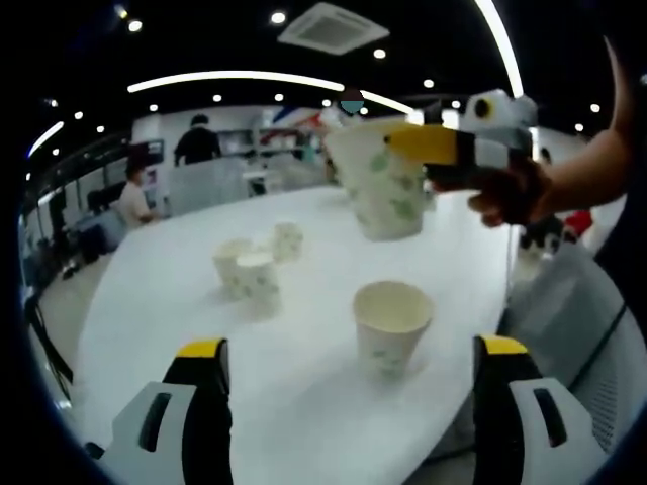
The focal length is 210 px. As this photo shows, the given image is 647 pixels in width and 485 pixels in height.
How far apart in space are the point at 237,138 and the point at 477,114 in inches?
209.04

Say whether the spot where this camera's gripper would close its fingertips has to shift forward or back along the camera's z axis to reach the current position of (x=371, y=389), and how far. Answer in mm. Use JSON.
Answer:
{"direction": "forward", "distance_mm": 62}

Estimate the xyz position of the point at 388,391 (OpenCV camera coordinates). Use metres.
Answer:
(0.044, 0.146, 0.183)

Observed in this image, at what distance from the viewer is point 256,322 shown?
0.892 feet

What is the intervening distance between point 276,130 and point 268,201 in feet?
15.452

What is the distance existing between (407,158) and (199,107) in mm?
5540

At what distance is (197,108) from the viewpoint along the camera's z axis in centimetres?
322.0

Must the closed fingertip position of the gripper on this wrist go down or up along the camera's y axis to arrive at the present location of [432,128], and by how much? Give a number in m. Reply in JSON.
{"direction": "up", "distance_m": 0.129}

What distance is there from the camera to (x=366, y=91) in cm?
421.4

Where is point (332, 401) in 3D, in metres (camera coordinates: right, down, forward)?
(-0.013, 0.150, 0.173)

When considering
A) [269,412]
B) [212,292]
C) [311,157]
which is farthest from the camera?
[311,157]

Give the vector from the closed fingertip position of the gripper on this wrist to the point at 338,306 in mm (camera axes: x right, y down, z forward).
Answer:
(-8, 36, 189)

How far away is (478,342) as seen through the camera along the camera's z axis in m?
0.091

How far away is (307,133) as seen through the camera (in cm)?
471.2

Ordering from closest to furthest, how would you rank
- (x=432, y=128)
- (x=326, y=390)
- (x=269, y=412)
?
(x=432, y=128)
(x=269, y=412)
(x=326, y=390)

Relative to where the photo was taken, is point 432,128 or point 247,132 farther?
point 247,132

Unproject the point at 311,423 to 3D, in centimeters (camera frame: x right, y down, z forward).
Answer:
(-3.1, 16.1, 14.8)

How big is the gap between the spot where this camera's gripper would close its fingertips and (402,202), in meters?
0.095

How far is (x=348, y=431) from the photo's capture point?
0.465ft

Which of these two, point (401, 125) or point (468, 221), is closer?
point (401, 125)

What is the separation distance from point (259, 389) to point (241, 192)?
1143 millimetres

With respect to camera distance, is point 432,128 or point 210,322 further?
point 210,322

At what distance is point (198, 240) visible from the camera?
1.785ft

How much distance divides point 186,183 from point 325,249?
919 mm

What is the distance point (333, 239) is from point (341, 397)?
1.346ft

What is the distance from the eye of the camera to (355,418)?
0.507ft

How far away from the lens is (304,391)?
0.182 metres
